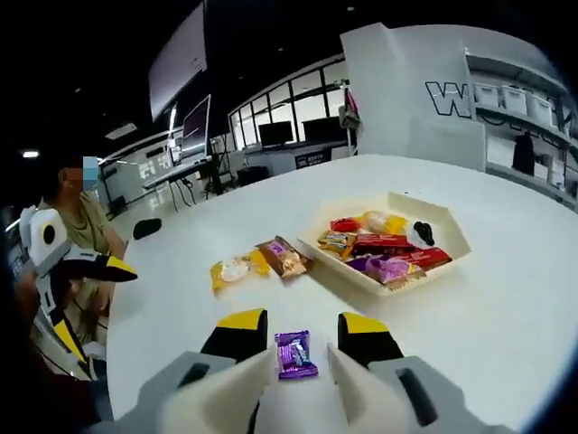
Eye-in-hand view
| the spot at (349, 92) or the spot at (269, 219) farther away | spot at (349, 92) |
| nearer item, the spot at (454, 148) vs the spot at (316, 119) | spot at (454, 148) |
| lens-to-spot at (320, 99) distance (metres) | 3.05 |
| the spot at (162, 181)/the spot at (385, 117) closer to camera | spot at (162, 181) |
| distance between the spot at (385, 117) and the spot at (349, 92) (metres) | 0.57 |
